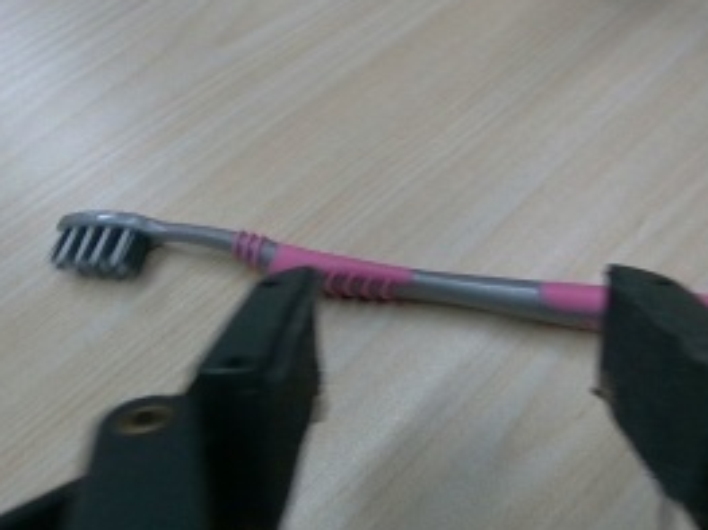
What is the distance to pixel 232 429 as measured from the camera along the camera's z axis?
7.3 cm

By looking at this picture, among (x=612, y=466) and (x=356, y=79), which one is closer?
(x=612, y=466)

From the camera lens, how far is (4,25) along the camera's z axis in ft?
0.826

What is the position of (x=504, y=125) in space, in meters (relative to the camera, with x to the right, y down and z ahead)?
(0.047, -0.044, 0.178)

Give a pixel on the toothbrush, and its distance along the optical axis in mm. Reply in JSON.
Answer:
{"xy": [383, 275], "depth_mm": 148}

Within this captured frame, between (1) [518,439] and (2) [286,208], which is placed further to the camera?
(2) [286,208]

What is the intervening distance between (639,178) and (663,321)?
96mm

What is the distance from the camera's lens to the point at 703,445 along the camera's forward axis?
0.067 m

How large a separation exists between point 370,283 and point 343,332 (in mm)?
14

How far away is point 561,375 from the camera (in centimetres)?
13.3

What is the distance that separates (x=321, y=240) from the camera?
0.545 ft

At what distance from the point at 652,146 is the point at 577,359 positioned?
73 mm

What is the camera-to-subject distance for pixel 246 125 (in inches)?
7.79

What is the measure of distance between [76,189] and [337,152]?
3.30 inches

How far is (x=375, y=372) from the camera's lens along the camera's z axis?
141mm

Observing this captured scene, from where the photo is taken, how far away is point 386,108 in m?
0.191

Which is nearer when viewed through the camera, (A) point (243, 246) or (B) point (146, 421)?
(B) point (146, 421)

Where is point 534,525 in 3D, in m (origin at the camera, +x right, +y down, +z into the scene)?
(0.037, 0.053, 0.115)
